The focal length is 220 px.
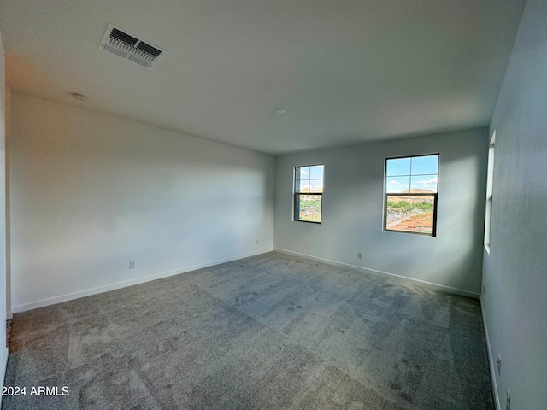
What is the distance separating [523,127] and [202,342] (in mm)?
2872

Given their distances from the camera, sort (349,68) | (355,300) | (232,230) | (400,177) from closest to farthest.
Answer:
(349,68) < (355,300) < (400,177) < (232,230)

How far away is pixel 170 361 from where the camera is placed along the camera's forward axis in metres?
1.85

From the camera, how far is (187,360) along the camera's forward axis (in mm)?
1880

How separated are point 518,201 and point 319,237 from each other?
3.72m

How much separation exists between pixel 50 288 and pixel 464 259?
18.6 feet

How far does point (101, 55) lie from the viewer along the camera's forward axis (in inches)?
70.4

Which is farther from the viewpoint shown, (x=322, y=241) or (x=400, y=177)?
(x=322, y=241)

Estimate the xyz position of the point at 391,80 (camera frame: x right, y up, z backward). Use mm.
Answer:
(1088, 1152, -2039)

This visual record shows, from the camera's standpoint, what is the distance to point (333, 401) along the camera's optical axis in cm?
152

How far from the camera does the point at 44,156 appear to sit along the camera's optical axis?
2.68 m

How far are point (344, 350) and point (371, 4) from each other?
8.59 feet

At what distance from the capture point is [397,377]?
5.73 ft

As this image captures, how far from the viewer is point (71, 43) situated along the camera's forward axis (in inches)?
65.1

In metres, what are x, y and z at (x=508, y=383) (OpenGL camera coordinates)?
(1.38, -1.06, -1.30)

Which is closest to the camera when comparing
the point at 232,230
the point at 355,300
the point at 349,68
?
the point at 349,68

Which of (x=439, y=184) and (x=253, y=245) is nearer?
(x=439, y=184)

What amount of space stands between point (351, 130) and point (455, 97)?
4.47 ft

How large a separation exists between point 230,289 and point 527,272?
3.06m

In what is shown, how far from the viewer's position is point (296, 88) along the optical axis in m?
2.24

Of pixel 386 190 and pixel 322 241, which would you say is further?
pixel 322 241

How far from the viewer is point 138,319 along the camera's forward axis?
2455 mm

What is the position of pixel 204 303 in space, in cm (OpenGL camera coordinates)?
(-89, -128, -286)
